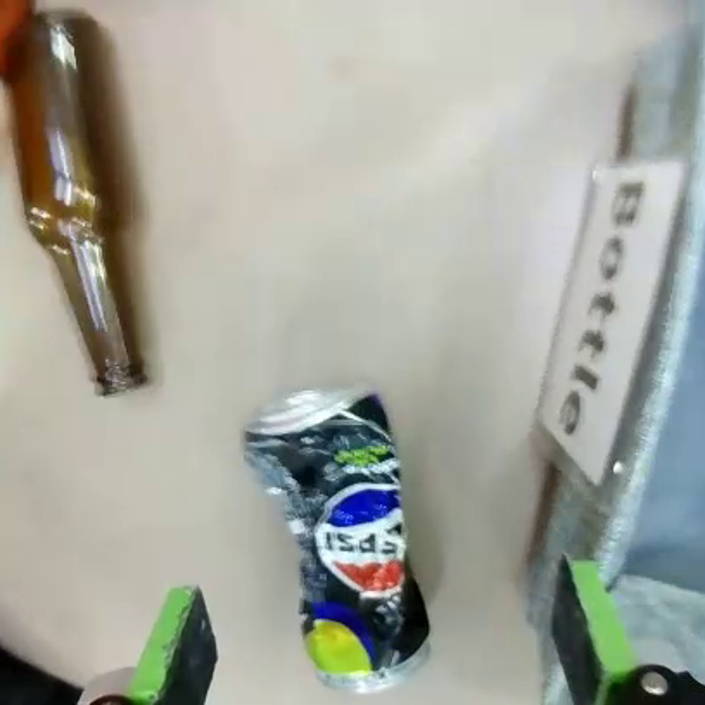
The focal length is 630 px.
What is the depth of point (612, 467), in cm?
17.6
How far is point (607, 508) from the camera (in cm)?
17.5
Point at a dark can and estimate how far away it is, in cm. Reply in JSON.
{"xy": [344, 529], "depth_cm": 24.9}
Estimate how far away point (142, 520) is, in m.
0.33
